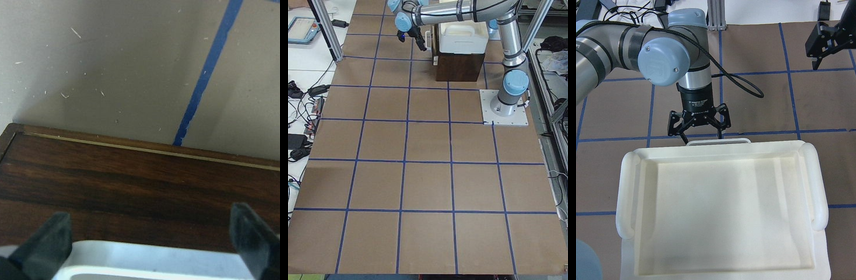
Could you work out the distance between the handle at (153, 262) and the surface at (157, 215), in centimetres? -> around 9.4 cm
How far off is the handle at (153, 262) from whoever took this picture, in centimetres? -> around 14.3 cm
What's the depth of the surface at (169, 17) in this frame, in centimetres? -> around 21.2 cm
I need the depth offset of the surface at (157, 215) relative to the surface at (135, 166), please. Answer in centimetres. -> around -3.7 cm
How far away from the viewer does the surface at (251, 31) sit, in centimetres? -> around 21.7 cm
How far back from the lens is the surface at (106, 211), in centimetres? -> around 23.1 cm
